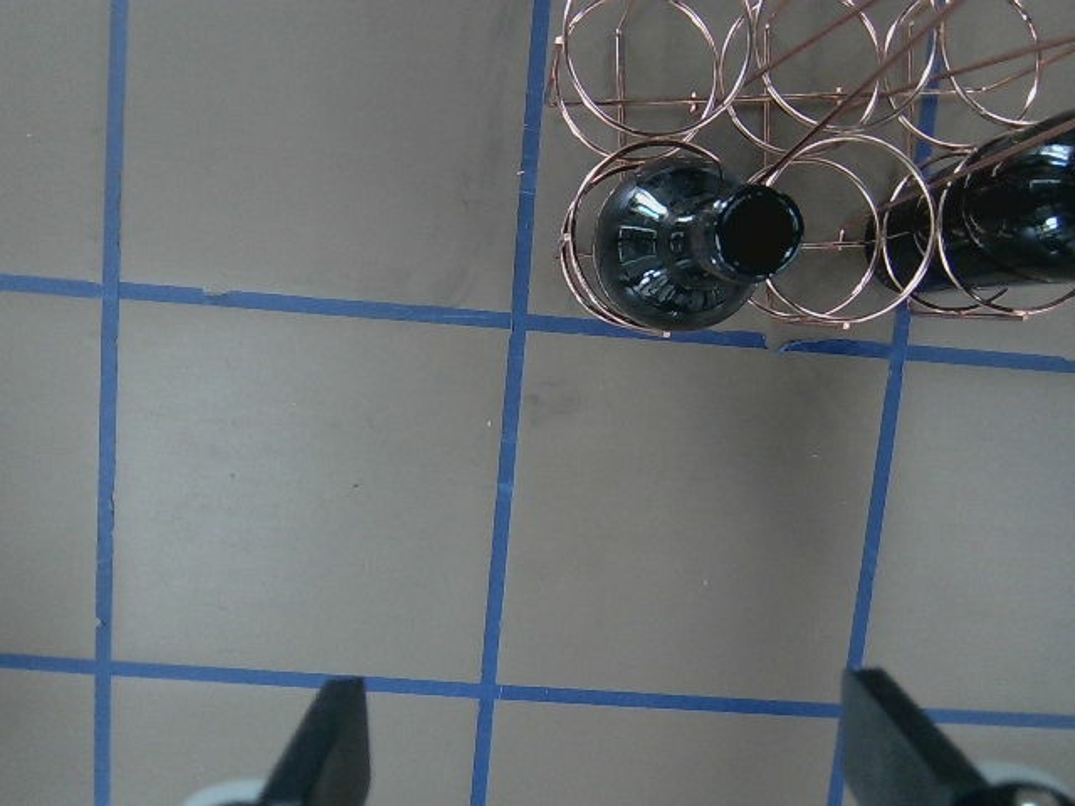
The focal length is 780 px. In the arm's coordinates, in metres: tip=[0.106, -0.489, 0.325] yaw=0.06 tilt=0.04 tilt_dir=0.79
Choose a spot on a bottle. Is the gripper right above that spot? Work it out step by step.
Bottle: pixel (699, 244)
Going straight down, the gripper lands at: (548, 460)
Offset right in the picture: about 0.040 m
Offset up in the picture: about 0.102 m
Picture right, in the arm's axes = (cos(yaw), sin(yaw)) = (cos(0.06), sin(0.06)) = (0.998, 0.060)
Picture up, in the arm's axes = (-sin(yaw), cos(yaw)) = (-0.060, 0.998)
Move = offset right * picture right + offset up * picture up = 0.040 * (0.998, 0.060) + 0.102 * (-0.060, 0.998) = (0.034, 0.104) m
New position = tip + move = (0.106, -0.489) + (0.034, 0.104) = (0.140, -0.385) m
Distance to move = sqrt(0.034^2 + 0.104^2) = 0.109 m
Lined up (within 0.02 m)? 0.109 >= 0.02, so no
